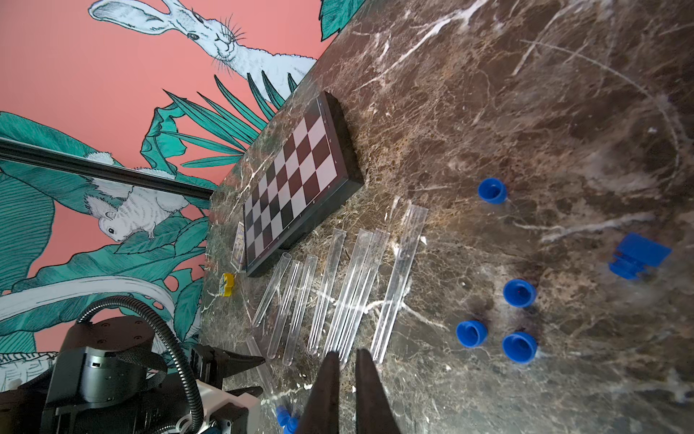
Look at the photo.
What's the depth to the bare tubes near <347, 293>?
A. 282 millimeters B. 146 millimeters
A
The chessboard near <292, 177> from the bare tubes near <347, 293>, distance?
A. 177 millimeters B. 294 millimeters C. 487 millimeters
A
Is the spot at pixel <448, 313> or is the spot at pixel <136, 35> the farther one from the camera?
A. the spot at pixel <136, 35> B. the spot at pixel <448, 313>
A
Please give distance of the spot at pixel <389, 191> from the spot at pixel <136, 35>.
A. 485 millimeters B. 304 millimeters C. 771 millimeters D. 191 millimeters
A
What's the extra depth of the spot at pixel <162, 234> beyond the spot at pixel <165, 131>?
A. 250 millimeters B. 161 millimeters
B
